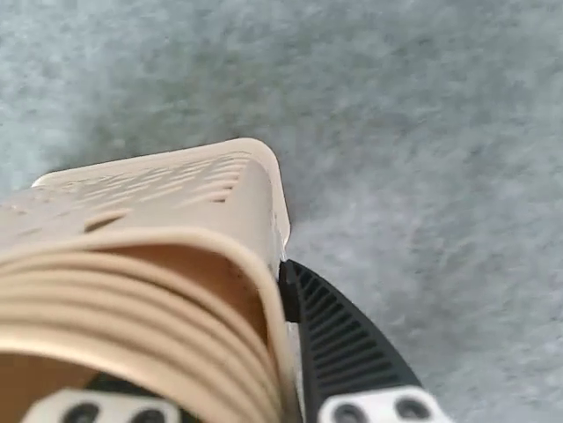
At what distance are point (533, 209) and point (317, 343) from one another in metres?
0.193

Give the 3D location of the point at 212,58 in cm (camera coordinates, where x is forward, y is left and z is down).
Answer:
(21.5, 4.2, -8.3)

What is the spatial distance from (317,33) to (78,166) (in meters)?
0.153

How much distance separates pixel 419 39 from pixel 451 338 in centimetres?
17.8

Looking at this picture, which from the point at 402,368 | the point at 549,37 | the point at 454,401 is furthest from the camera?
the point at 454,401

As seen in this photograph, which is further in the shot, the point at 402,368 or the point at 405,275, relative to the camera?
the point at 405,275

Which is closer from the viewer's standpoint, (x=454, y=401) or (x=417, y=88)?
(x=417, y=88)

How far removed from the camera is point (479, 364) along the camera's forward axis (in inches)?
9.94

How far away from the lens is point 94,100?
0.724ft

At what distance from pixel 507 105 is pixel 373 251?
0.109 m

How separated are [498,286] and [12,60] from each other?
0.307 metres

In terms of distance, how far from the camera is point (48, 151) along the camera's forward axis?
0.227m

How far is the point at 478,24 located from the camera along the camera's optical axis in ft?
0.688

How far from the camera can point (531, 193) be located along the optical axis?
0.749ft

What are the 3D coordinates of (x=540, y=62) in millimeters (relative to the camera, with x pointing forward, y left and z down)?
(213, -135, -80)

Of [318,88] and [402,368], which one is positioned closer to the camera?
[402,368]

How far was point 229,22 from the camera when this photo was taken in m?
0.211

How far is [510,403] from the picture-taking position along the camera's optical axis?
25.8 cm

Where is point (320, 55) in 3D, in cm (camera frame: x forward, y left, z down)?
(21.4, -1.6, -8.4)

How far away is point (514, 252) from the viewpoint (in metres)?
0.236

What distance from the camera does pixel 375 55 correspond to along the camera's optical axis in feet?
0.700

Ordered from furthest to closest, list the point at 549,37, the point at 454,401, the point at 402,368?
the point at 454,401
the point at 549,37
the point at 402,368

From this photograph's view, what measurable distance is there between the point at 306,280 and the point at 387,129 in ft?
0.421
